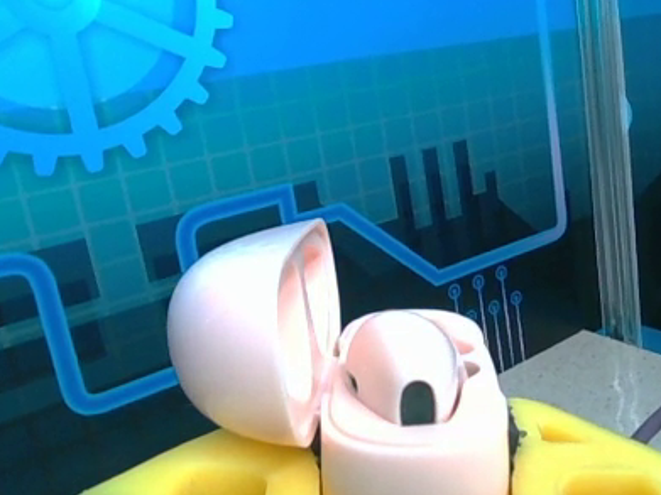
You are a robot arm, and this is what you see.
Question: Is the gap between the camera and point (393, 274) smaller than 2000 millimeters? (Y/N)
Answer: Y

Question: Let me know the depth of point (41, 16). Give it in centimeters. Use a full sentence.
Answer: The estimated depth of point (41, 16) from the camera is 53.0 centimeters.

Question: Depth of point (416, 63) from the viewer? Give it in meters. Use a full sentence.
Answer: The depth of point (416, 63) is 0.692 meters.

